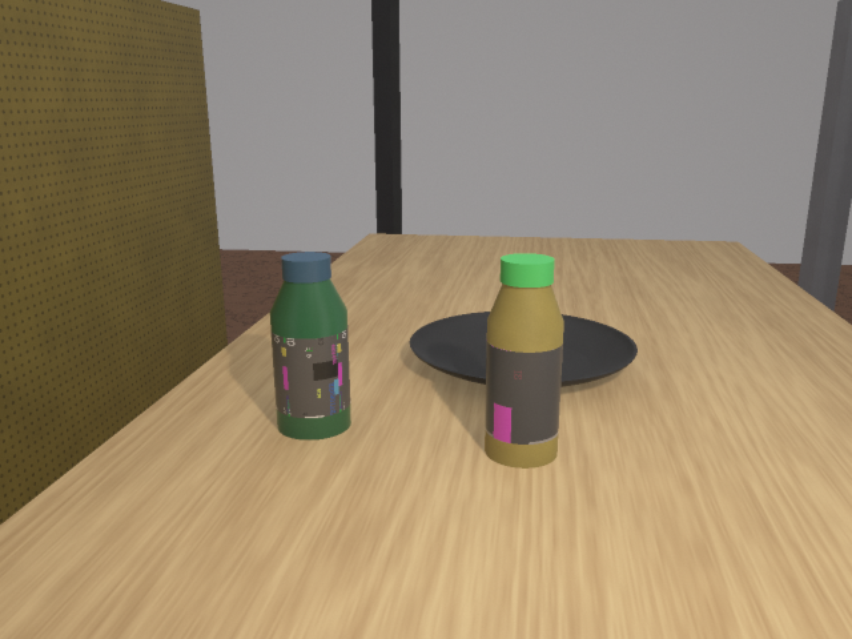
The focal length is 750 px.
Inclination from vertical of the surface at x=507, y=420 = 0°
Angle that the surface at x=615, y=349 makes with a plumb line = 62°
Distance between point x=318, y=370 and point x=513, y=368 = 0.121 m
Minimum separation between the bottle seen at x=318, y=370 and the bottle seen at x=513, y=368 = 0.091 m
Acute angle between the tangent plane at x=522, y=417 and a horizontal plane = 90°
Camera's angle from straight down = 73°
